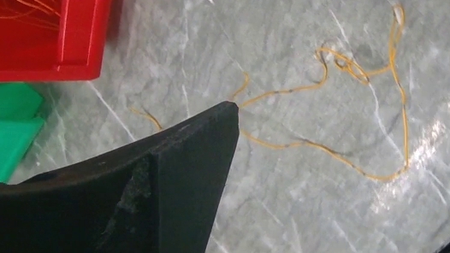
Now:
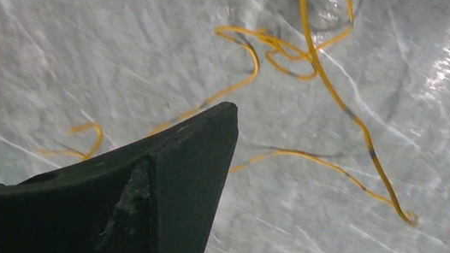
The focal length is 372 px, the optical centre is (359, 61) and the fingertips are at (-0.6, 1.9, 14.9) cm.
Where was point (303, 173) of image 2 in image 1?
[318, 165]
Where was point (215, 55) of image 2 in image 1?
[300, 67]
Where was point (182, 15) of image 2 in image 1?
[294, 39]
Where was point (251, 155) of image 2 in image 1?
[287, 143]
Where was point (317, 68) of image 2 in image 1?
[359, 88]
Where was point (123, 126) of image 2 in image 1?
[205, 104]
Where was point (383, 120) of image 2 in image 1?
[386, 132]
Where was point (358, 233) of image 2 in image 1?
[337, 231]
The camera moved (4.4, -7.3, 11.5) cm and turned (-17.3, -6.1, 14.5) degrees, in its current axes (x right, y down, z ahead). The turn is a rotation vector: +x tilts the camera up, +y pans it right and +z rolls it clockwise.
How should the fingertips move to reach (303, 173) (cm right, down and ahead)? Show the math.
Same point in image 1: (318, 165)
Lens distortion: small
Corrected for the turn = (318, 165) rotated by (17.3, 6.1, -14.5) degrees = (371, 53)
Parallax in y = 53 - 173 = -120 px
Pixels from centre = 53 - 61 = -8 px
Depth = (focal length × move down - pixels from centre × move ahead) / parallax = (372 × (-7.3) - (-8) × 11.5) / (-120) = (-2715.6 - (-92)) / (-120) = -2623.6 / (-120) = 21.9 cm
Right of the camera = (x - centre x) × depth / focal length = (303 - 359) × 21.9 / 372 = -3.3 cm
Down from the camera = (y - centre y) × depth / focal length = (173 - 61) × 21.9 / 372 = 6.6 cm
From the fingertips = (right, down, depth) - fingertips = (-3.3, 6.6, 21.9) - (-0.6, 1.9, 14.9) = (-2.7, 4.7, 7.0) cm
Would closing now pinch that exact spot? no
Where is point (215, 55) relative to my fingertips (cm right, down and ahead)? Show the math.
Same point in image 1: (300, 67)
Lens distortion: small
Corrected for the turn = (300, 67) rotated by (17.3, 6.1, -14.5) degrees = (328, -36)
Parallax in x = 328 - 215 = 113 px
Pixels from centre = 328 - 359 = -31 px
Depth = (focal length × move right - pixels from centre × move ahead) / parallax = (372 × 4.4 - (-31) × 11.5) / 113 = (1636.8 - (-356.5)) / 113 = 1993.3 / 113 = 17.6 cm
Right of the camera = (x - centre x) × depth / focal length = (215 - 359) × 17.6 / 372 = -6.8 cm
Down from the camera = (y - centre y) × depth / focal length = (55 - 61) × 17.6 / 372 = -0.3 cm
From the fingertips = (right, down, depth) - fingertips = (-6.8, -0.3, 17.6) - (-0.6, 1.9, 14.9) = (-6.2, -2.2, 2.7) cm
Would closing now pinch that exact spot? no
